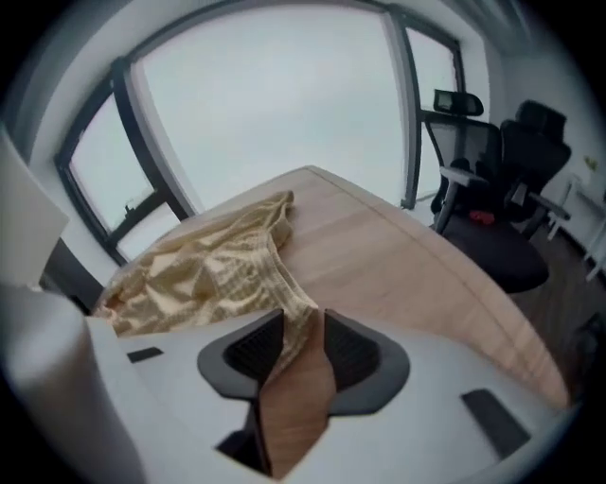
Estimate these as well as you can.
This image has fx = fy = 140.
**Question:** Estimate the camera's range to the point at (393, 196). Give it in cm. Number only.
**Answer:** 114.3

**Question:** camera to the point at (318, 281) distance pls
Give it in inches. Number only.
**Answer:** 5.4

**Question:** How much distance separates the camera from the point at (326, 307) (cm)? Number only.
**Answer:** 11.4

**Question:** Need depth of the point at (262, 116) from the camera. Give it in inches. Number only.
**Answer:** 23.8

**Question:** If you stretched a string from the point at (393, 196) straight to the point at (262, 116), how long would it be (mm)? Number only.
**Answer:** 1201

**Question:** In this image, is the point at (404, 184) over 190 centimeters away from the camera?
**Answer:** No

